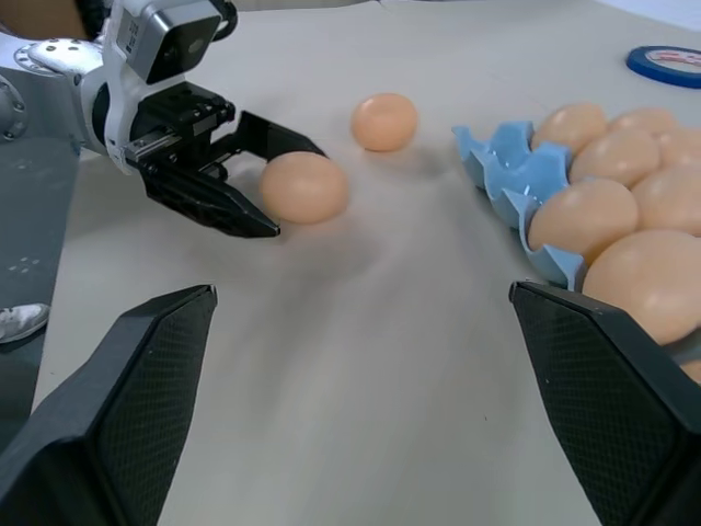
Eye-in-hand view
Input: What would you say the width of the egg at pixel column 302, row 183 is?
Output: ~2.0 in.
Input: Find the depth of the egg at pixel column 302, row 183.
Output: ~9.6 in.
